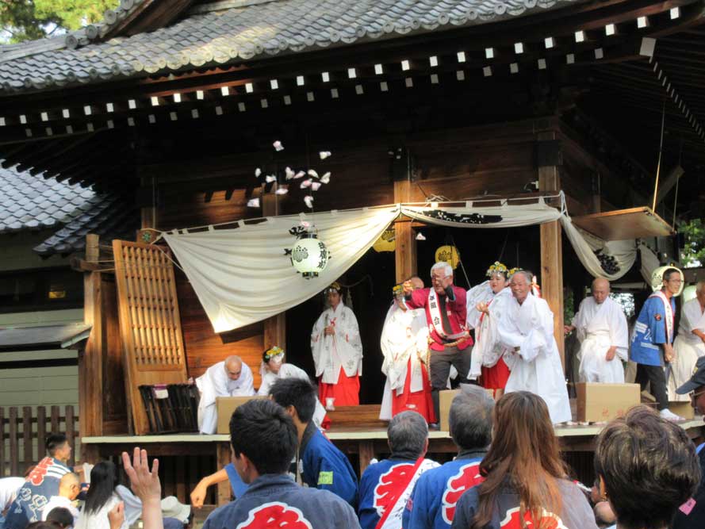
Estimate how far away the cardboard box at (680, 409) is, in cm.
960.2
